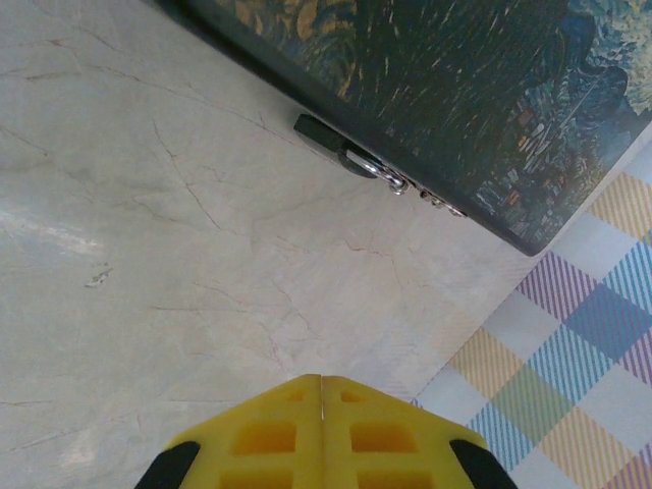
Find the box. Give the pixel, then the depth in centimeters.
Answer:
[458,92], 8.8 centimeters

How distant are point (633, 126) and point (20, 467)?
1.113ft

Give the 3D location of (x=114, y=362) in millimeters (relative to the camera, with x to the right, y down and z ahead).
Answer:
(-100, 57, 194)

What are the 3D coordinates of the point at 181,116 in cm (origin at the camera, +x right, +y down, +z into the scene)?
(-5.0, -4.6, 14.3)

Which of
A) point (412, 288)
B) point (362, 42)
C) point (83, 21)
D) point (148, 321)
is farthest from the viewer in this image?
point (412, 288)

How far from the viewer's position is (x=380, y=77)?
7.2cm

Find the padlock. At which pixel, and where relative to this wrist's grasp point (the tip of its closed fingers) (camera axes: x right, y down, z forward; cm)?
(357, 162), offset (1.3, -6.6, 5.8)

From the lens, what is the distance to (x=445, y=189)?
11.3 centimetres

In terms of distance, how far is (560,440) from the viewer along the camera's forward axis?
0.597 m

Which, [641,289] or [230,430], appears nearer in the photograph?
[230,430]

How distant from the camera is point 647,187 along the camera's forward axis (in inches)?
25.29

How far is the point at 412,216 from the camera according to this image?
288 millimetres

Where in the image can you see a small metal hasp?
(433, 202)

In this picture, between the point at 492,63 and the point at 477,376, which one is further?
the point at 477,376

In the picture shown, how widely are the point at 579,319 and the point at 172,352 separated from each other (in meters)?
0.649

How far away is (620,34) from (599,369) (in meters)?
0.636

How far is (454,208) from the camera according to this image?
12.8 cm

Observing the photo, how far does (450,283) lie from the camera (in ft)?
1.398

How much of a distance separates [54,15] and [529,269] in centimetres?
64.0

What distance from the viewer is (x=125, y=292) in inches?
6.85
